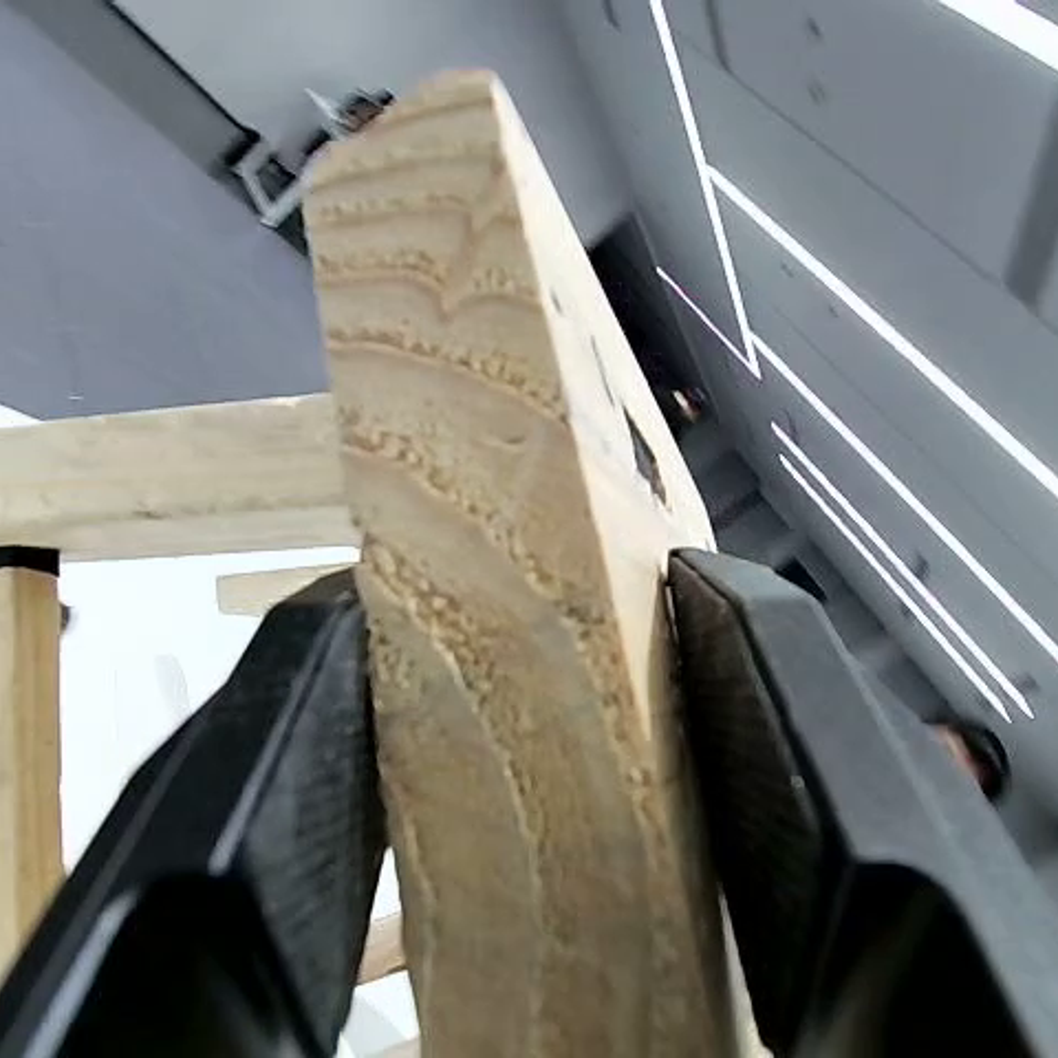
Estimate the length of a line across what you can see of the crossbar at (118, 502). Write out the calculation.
Actual size ≈ 2.9 cm
Edges: (112, 414), (122, 555)
Apparent size = √((122 - 112)² + (555 - 414)²) = 141 px
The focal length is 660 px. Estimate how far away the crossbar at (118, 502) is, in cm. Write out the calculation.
Distance from the camera = focal length × actual size / apparent size = 660 × 2.9 / 141 = 13.6 cm
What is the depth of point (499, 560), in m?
0.071
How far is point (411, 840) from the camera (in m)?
0.069
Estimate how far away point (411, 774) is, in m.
0.070
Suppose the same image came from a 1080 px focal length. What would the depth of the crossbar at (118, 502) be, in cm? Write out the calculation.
Distance from the camera = focal length × actual size / apparent size = 1080 × 2.9 / 141 = 22.2 cm
